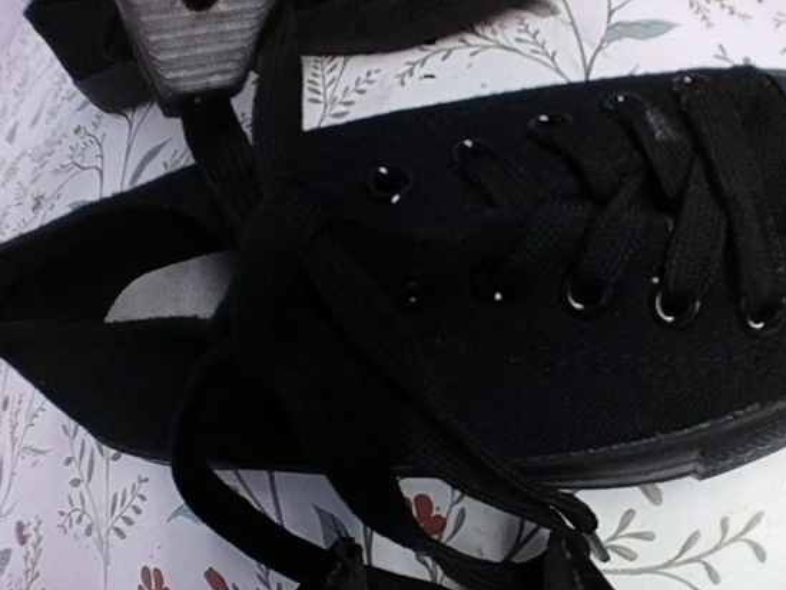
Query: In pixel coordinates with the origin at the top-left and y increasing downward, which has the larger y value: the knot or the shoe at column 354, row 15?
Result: The knot.
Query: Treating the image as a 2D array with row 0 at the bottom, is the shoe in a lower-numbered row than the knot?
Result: No.
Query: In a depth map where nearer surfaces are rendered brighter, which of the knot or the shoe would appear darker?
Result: The shoe.
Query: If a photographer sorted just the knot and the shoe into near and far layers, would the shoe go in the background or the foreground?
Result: The background.
